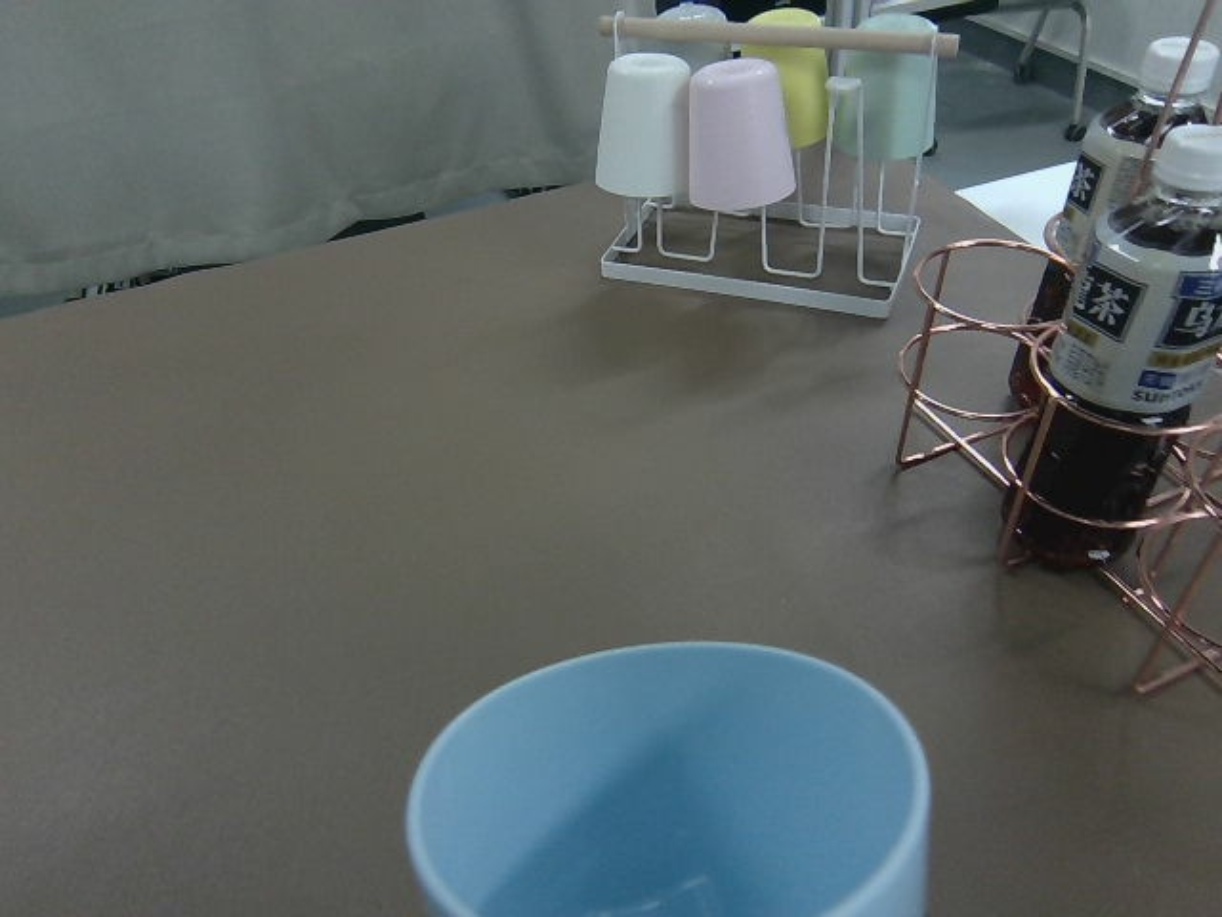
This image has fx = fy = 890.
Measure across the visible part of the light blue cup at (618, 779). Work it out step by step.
True size: about 8.6 cm
Edge pixels: (415, 779), (927, 779)
Size in pixels = 927 - 415 = 512 px
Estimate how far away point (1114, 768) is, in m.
0.381
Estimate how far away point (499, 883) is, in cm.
16.2
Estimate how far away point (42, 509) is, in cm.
56.4
